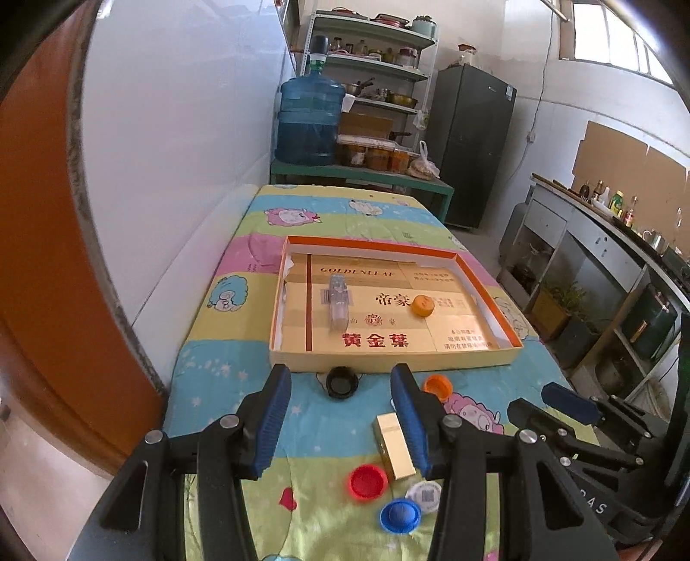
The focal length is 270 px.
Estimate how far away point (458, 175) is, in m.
1.85
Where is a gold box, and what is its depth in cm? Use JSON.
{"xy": [393, 444], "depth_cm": 18.9}
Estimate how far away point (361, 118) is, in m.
0.97
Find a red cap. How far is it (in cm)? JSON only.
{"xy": [368, 480], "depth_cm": 17.4}
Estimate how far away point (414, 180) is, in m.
1.03
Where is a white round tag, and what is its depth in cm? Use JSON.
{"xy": [425, 496], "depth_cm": 15.8}
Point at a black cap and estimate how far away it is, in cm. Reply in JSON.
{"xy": [341, 381], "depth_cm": 23.8}
